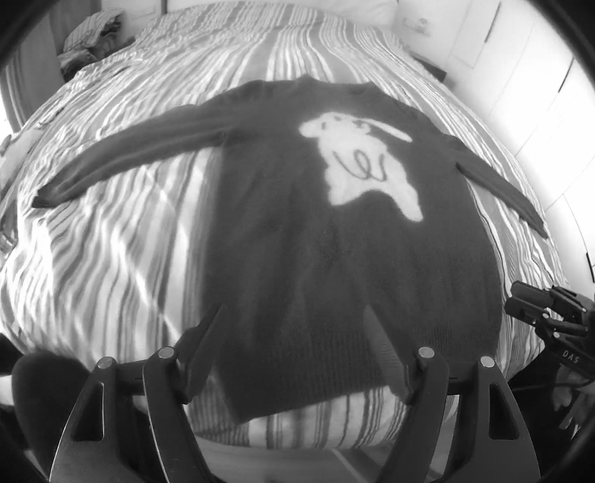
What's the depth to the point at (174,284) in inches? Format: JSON {"value_in": 6.4}
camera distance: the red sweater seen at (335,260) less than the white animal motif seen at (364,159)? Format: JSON {"value": true}
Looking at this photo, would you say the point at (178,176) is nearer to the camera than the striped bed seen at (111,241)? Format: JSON {"value": false}
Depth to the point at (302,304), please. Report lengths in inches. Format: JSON {"value_in": 6.7}
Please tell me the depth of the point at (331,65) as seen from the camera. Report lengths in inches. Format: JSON {"value_in": 17.5}
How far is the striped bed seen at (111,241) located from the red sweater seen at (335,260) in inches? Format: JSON {"value_in": 8.4}
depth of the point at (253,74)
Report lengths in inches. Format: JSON {"value_in": 14.5}
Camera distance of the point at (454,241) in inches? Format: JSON {"value_in": 8.6}
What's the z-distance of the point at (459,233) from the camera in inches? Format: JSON {"value_in": 8.9}
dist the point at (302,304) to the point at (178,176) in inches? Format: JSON {"value_in": 7.3}
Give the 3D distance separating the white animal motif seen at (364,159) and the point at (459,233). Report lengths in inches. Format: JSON {"value_in": 5.9}
